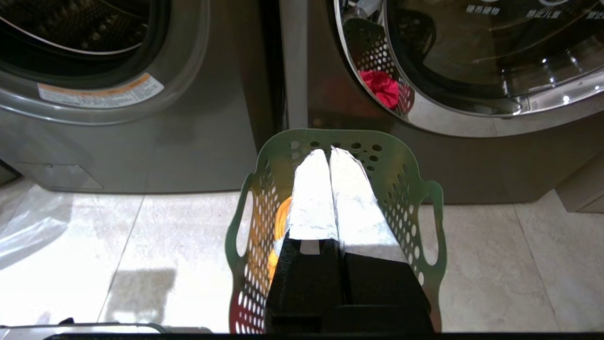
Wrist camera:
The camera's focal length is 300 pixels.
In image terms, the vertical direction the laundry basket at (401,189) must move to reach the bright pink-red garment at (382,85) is up.
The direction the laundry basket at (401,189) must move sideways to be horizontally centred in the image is left.
